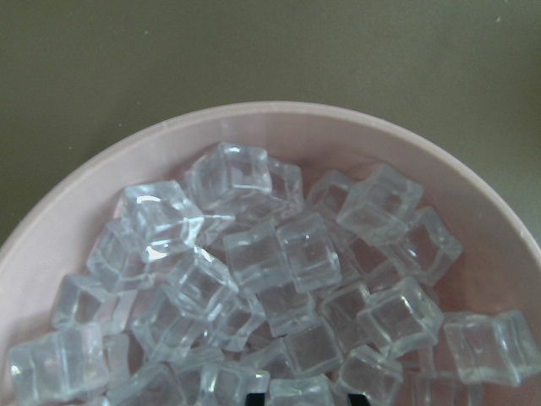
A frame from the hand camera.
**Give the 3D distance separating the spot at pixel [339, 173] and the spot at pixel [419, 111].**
About 3.8 inches

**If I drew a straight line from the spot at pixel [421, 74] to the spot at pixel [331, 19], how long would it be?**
About 2.5 inches

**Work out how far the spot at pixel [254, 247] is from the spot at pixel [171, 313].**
About 1.7 inches

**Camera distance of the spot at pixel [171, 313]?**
About 6.4 inches

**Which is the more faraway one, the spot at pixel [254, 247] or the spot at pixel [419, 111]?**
The spot at pixel [419, 111]

